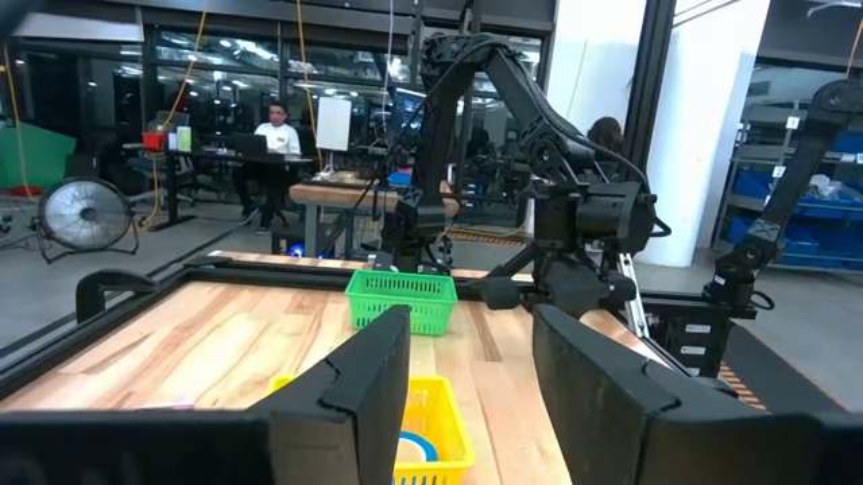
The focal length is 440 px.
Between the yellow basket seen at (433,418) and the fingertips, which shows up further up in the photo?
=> The fingertips are further up in the photo.
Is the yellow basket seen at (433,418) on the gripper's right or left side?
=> Left, no doubt.
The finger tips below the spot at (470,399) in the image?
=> No.
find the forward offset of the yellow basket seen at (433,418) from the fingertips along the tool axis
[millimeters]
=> Looks like 215 mm.
